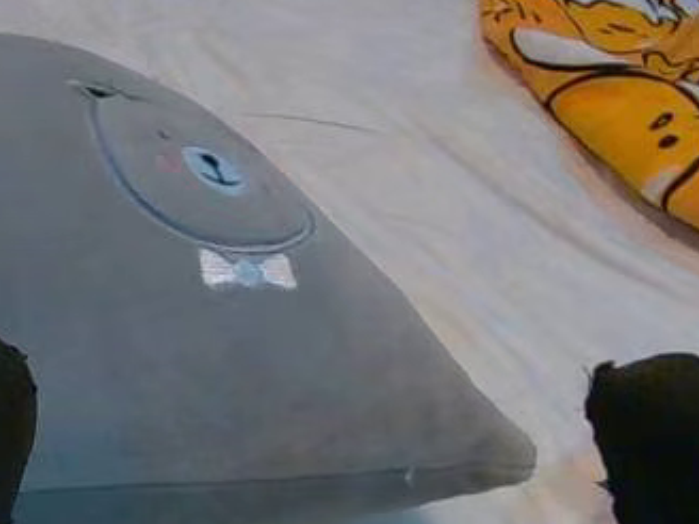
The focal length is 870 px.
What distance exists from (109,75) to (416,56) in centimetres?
48.3

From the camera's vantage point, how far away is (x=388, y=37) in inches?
30.32

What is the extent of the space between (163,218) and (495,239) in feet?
1.036

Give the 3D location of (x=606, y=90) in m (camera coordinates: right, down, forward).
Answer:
(0.176, -0.119, 0.637)

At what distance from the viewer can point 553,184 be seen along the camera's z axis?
59.0cm

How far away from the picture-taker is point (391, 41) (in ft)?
2.498

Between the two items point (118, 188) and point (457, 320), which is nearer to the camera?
point (118, 188)

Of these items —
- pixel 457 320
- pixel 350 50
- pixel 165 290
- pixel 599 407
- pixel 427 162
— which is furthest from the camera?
pixel 350 50

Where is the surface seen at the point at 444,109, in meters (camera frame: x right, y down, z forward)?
(0.068, -0.113, 0.661)

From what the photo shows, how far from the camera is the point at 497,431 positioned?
24.5cm

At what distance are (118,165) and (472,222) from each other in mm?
321

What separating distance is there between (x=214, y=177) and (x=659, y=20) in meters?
0.752

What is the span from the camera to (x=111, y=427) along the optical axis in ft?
0.656

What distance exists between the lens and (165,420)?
20.6 cm

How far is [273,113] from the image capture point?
0.605 m

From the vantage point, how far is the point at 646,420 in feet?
0.309

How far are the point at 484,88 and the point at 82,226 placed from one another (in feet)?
1.764

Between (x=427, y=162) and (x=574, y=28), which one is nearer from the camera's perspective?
(x=427, y=162)

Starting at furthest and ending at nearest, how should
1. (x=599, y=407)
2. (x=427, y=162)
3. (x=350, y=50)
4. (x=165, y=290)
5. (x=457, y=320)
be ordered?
1. (x=350, y=50)
2. (x=427, y=162)
3. (x=457, y=320)
4. (x=165, y=290)
5. (x=599, y=407)

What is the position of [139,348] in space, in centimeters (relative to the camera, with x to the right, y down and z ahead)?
(-5.2, 2.1, 20.7)

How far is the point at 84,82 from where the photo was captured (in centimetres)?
27.4

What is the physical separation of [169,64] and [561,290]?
335 mm

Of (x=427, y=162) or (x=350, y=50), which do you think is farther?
(x=350, y=50)
